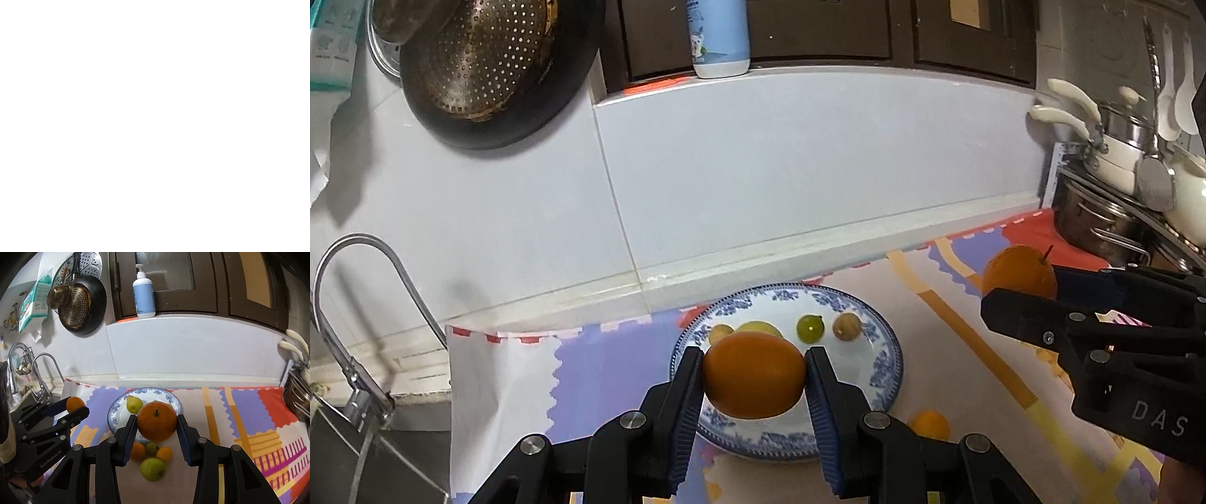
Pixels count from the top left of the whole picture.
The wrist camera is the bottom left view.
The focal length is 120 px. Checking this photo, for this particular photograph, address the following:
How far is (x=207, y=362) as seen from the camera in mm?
359

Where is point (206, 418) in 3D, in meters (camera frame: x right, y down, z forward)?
(0.139, 0.093, 0.304)

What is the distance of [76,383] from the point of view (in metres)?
0.434

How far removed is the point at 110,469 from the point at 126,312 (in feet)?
1.449

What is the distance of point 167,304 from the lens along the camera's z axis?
12.91 inches

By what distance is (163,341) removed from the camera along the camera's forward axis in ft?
1.121

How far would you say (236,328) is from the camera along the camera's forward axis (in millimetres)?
273

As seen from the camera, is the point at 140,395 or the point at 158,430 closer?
the point at 158,430

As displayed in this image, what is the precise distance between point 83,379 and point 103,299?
1.174 feet

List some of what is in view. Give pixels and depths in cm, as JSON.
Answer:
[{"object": "small green fruit", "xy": [152, 448], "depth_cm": 22.9}, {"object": "yellow-green pear", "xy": [133, 404], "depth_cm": 32.4}, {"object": "patterned mat", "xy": [242, 407], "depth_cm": 31.2}, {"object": "plate", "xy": [112, 417], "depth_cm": 32.6}, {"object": "green apple", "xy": [153, 469], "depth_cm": 17.3}]

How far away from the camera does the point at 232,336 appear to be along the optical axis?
11.44 inches

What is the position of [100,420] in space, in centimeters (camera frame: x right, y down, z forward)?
(-17.5, 10.8, 33.2)

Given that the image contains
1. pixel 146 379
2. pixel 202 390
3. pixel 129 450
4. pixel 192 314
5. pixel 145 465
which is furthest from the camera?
pixel 146 379

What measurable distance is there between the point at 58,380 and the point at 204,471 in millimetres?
756

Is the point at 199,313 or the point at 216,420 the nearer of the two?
the point at 216,420

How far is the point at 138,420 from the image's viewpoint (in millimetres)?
105

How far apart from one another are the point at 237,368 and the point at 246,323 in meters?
0.164

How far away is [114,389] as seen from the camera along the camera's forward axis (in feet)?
1.467
